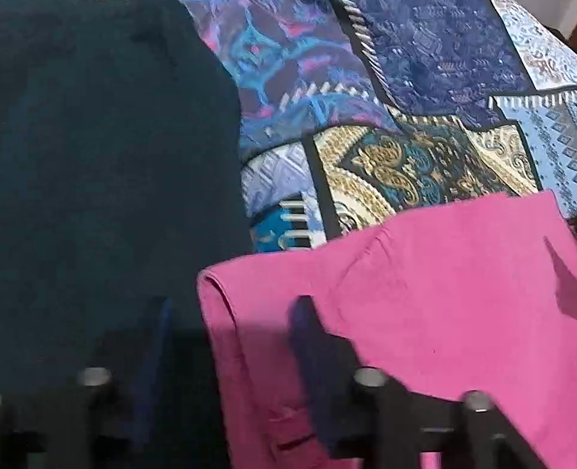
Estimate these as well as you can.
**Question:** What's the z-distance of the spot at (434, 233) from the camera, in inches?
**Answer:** about 6.3 in

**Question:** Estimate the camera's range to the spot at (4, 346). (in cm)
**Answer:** about 11.8 cm

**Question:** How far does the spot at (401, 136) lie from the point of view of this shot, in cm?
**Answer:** about 21.9 cm

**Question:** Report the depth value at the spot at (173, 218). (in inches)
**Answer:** about 5.4 in

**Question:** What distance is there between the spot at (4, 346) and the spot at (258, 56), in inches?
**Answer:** about 11.9 in

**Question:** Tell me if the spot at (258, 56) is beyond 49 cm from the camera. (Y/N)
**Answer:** N

